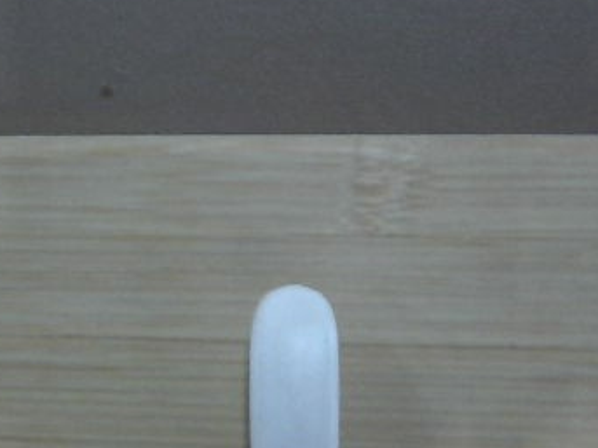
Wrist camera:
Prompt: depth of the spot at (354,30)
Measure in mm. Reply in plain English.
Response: The range from the camera to the spot at (354,30) is 174mm.

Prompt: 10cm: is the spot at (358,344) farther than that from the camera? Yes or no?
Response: Yes

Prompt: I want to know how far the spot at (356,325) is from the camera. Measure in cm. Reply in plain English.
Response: The estimated depth of the spot at (356,325) from the camera is 16.7cm.

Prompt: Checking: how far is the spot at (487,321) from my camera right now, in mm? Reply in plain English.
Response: Seen from the camera, the spot at (487,321) lies at a depth of 167mm.

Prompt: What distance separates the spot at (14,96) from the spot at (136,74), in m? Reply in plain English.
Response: distance from the spot at (14,96) to the spot at (136,74) is roughly 0.028m

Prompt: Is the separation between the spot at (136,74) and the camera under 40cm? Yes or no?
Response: Yes

